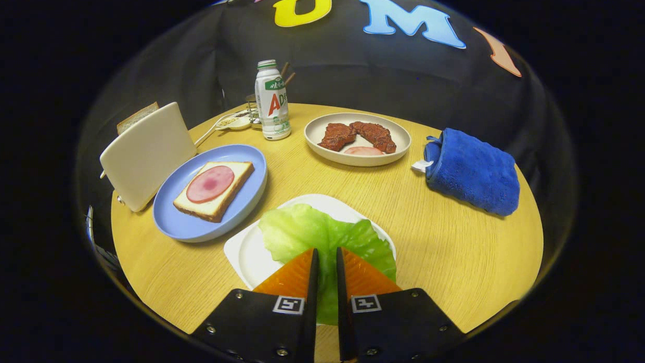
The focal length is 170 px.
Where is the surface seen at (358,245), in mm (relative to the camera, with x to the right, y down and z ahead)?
(32, 66, 140)

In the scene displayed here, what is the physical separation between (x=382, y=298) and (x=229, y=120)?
573 mm

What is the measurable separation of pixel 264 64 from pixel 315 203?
308 mm

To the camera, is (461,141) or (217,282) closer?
(217,282)

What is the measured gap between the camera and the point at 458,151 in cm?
18.8

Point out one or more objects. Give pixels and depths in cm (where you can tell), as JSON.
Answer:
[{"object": "white tray", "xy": [246, 253], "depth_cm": 14.4}, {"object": "white drink bottle", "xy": [273, 100], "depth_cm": 28.2}, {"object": "folded blue towel", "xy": [472, 173]}, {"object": "round wooden table", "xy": [445, 243], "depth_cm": 14.6}, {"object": "cream toaster", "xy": [147, 154]}, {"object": "leafy greens", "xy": [305, 227]}]

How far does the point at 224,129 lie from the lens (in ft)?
1.420

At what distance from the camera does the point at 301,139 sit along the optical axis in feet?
1.153

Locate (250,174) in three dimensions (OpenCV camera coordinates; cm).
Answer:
(-11.0, -1.2, 23.9)

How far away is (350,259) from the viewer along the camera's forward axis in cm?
11.4

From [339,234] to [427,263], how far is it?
106 millimetres

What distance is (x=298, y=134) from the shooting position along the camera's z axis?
0.372 m

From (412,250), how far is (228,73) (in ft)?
3.549

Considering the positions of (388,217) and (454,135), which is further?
(454,135)

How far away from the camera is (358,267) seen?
0.102 metres

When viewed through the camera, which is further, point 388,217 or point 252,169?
point 252,169

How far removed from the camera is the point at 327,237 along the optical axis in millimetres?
149

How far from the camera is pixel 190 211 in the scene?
0.168 metres
